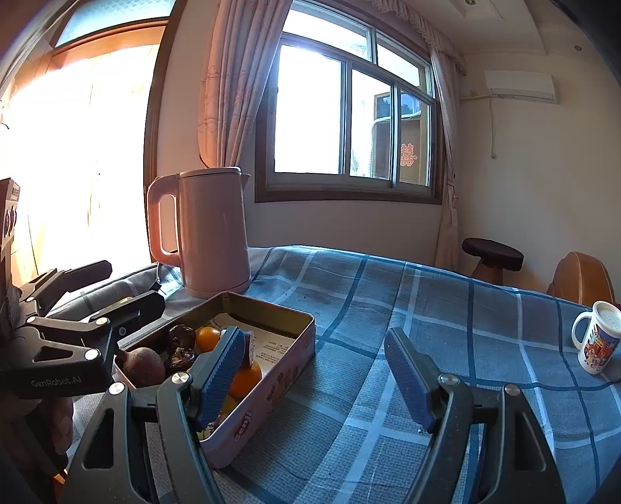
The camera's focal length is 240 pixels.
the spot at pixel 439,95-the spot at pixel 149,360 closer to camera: the spot at pixel 149,360
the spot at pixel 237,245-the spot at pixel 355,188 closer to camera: the spot at pixel 237,245
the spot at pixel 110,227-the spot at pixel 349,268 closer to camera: the spot at pixel 349,268
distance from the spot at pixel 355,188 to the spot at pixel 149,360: 1511 millimeters
